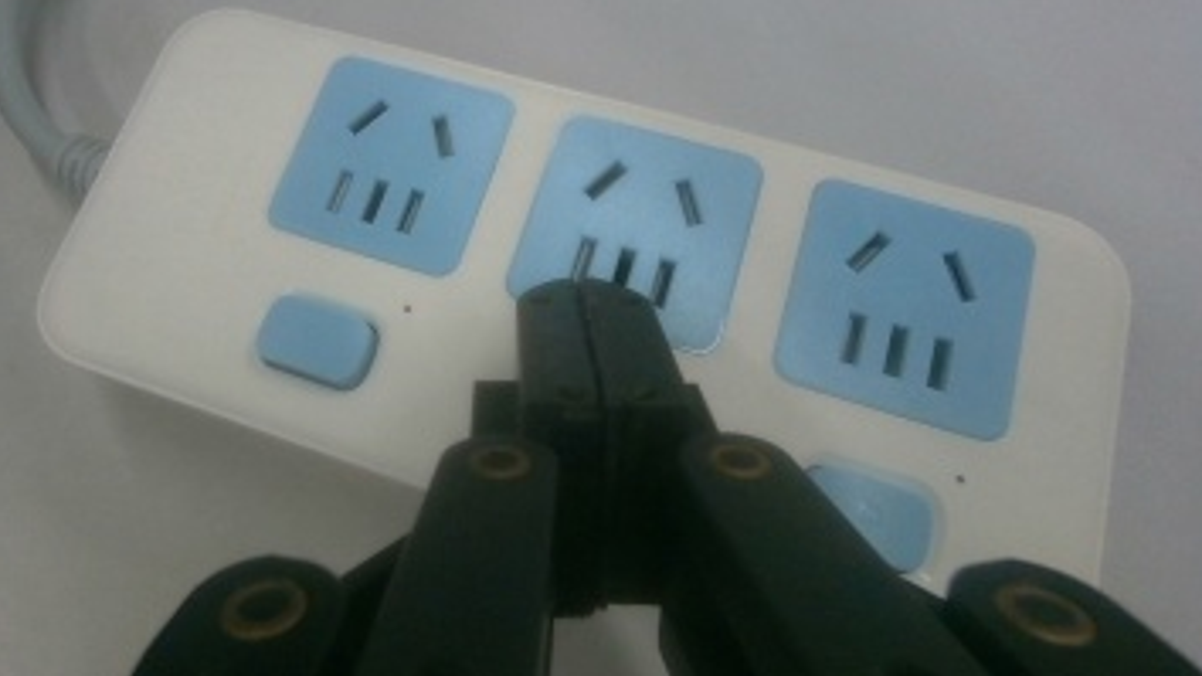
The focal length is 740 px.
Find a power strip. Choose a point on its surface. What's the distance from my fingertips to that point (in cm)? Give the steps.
Where the fingertips would meet: at (569, 348), depth ≈ 11.2 cm
Power strip: at (354, 181), depth ≈ 12.2 cm
Forward = object depth - fingertip depth = 12.2 - 11.2 = 1.0 cm
Right of the fingertips ≈ -3.5 cm
Down from the fingertips ≈ -2.7 cm
Distance = √(forward² + right² + down²) = √(1.0² + (-3.5)² + (-2.7)²) = 4.5 cm
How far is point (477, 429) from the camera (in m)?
0.08
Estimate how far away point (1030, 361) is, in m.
0.11
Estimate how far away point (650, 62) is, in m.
0.16
